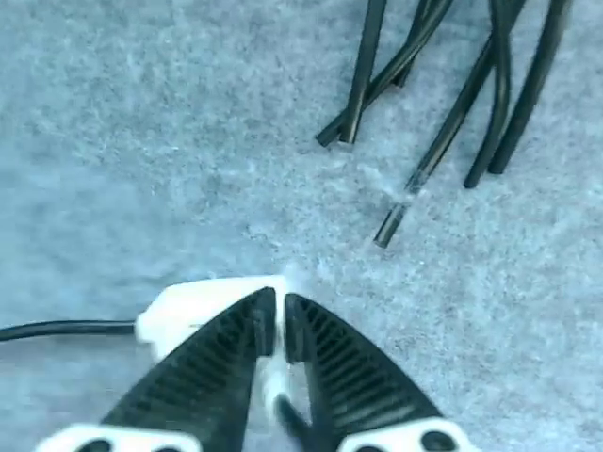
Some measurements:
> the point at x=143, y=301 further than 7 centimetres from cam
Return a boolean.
true
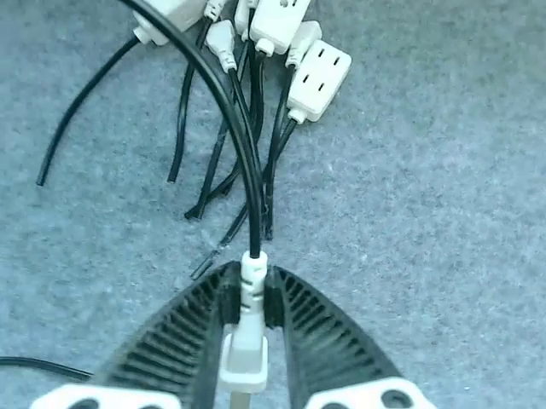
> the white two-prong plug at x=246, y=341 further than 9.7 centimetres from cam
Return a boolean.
true
